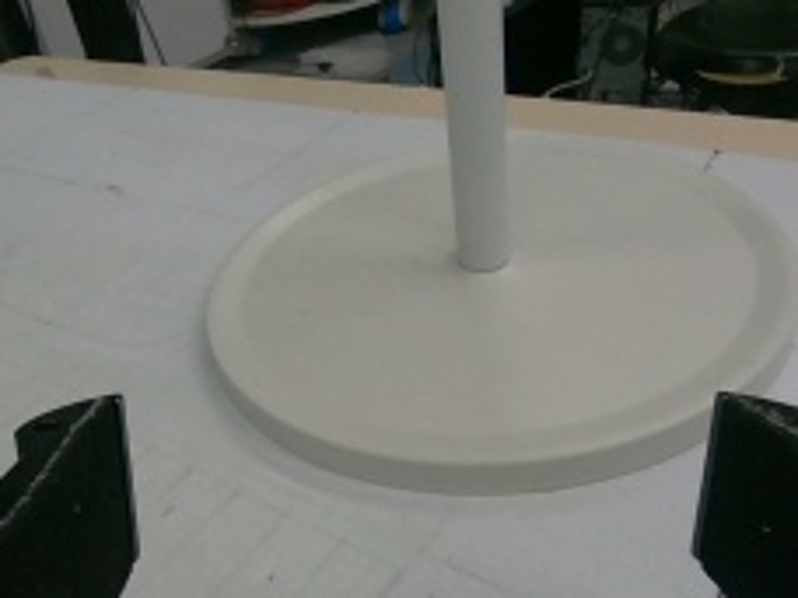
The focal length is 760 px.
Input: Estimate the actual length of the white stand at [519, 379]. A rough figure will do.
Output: 8 in
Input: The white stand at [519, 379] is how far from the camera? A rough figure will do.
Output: 9 in
